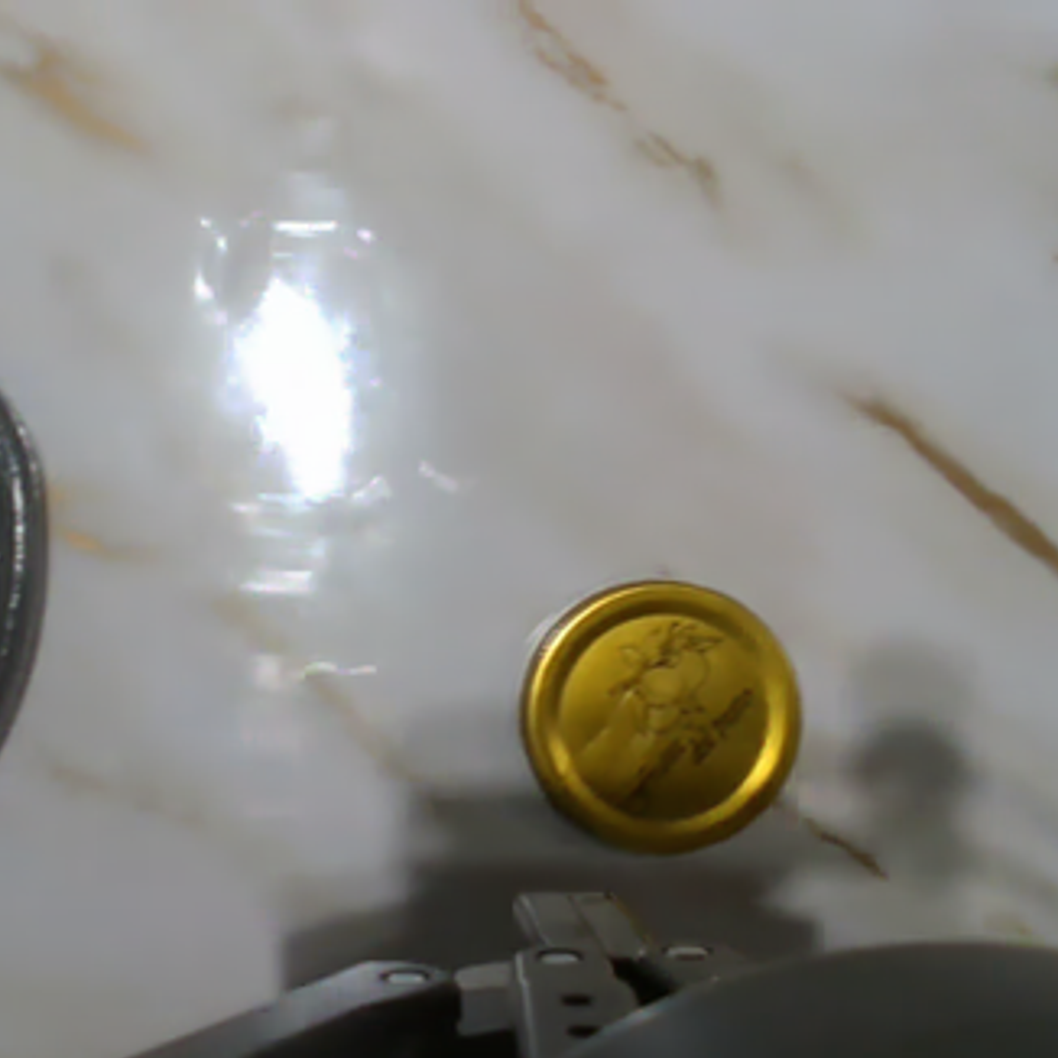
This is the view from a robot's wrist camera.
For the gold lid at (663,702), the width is 3in.
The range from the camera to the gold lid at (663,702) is 15in.
